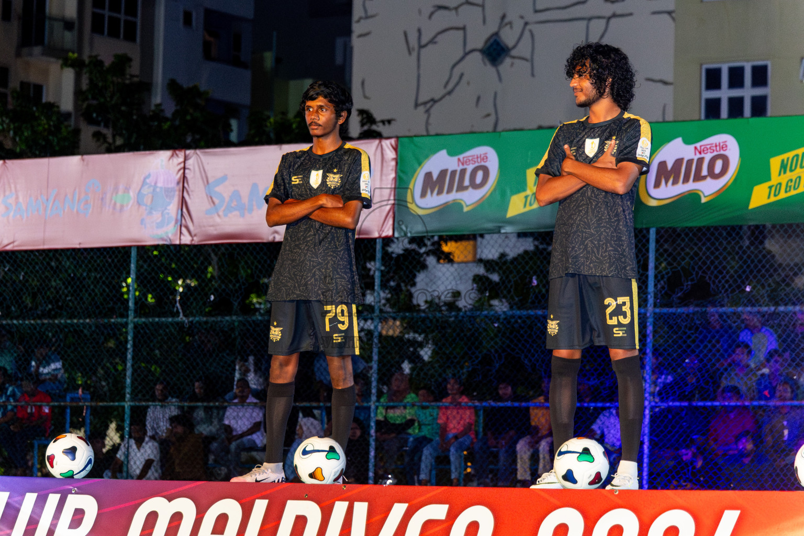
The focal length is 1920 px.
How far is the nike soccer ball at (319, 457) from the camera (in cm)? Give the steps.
Opposite edges: (293, 460), (346, 460)
Physical size ≈ 22.3 cm
Size in pixels = 346 - 293 = 53 px
Depth = focal length × physical size / size in pixels = 1920 × 22.3 / 53 = 807.8 cm
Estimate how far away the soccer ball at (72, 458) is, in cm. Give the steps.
Opposite edges: (45, 456), (94, 456)
Physical size ≈ 22.6 cm
Size in pixels = 94 - 45 = 49 px
Depth = focal length × physical size / size in pixels = 1920 × 22.6 / 49 = 885.6 cm
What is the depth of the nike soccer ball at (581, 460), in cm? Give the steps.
Opposite edges: (553, 465), (609, 465)
Physical size ≈ 21.2 cm
Size in pixels = 609 - 553 = 56 px
Depth = focal length × physical size / size in pixels = 1920 × 21.2 / 56 = 726.9 cm
